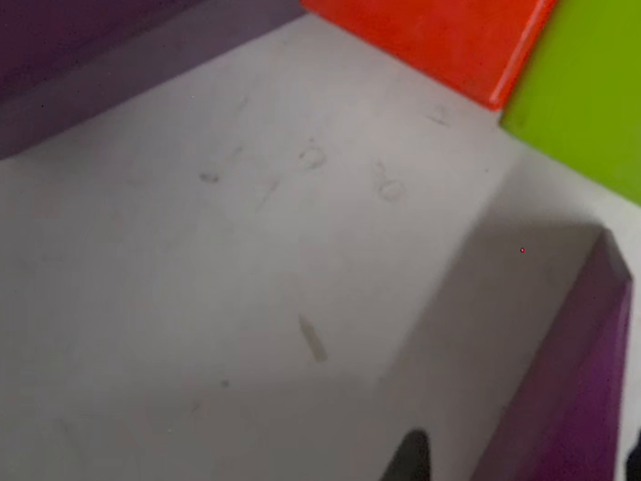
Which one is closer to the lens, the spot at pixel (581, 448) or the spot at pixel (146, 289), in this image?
the spot at pixel (581, 448)
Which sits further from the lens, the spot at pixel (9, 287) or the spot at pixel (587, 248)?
the spot at pixel (9, 287)
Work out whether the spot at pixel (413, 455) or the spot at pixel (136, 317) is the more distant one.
the spot at pixel (136, 317)
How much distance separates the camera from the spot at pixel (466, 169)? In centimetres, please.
10.5 centimeters
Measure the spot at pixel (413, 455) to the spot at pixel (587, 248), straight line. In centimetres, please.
4.0 centimeters
